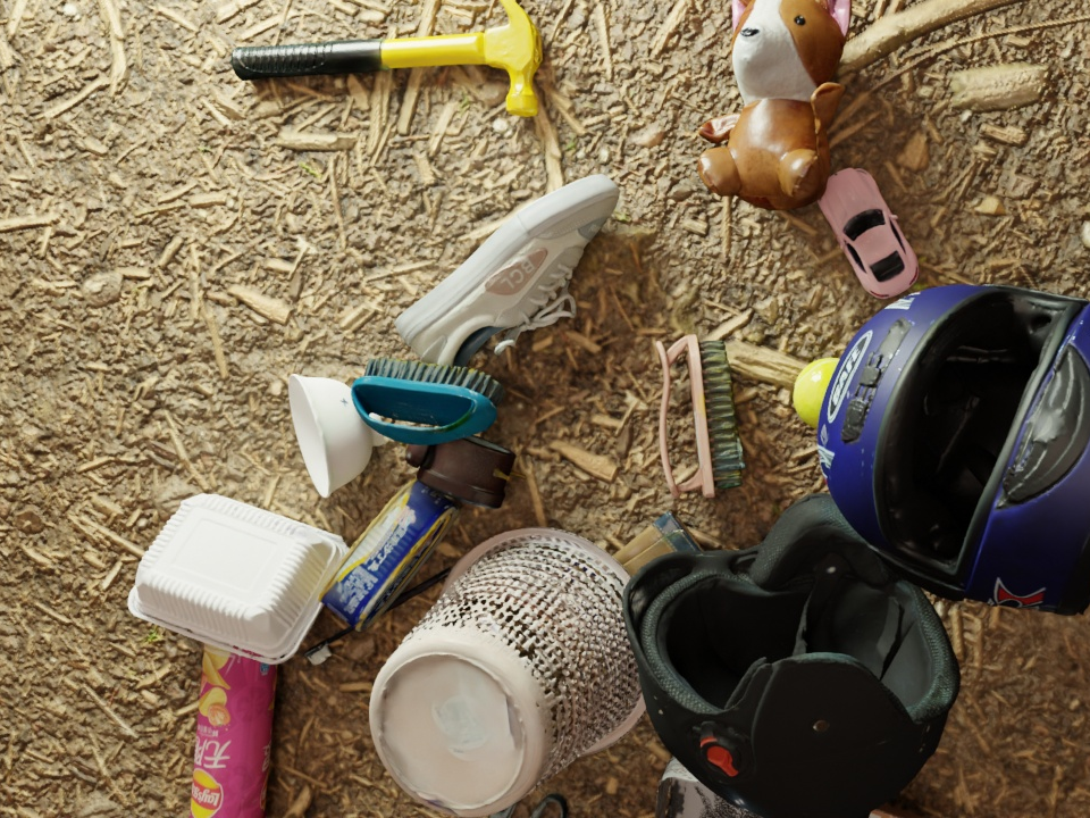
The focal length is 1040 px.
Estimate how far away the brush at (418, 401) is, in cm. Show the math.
Edges: (351, 395), (497, 413)
Physical span across the line of sight ≈ 13.0 cm
Apparent span = √((497 − 351)² + (413 − 395)²) = 147 px
Distance from the camera = focal length × physical span / apparent span = 1040 × 13.0 / 147 = 92.0 cm
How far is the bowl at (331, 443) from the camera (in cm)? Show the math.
Edges: (289, 376), (360, 474)
Physical span across the line of sight ≈ 11.3 cm
Apparent span = √((360 − 289)² + (474 − 376)²) = 121 px
Distance from the camera = focal length × physical span / apparent span = 1040 × 11.3 / 121 = 97.1 cm
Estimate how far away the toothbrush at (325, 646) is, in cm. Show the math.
Edges: (305, 659), (449, 572)
Physical span across the line of sight ≈ 16.4 cm
Apparent span = √((449 − 305)² + (659 − 572)²) = 168 px
Distance from the camera = focal length × physical span / apparent span = 1040 × 16.4 / 168 = 101.5 cm
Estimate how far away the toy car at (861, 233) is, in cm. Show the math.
Edges: (837, 172), (901, 294)
Physical span across the line of sight ≈ 12.2 cm
Apparent span = √((901 − 837)² + (294 − 172)²) = 138 px
Distance from the camera = focal length × physical span / apparent span = 1040 × 12.2 / 138 = 91.9 cm
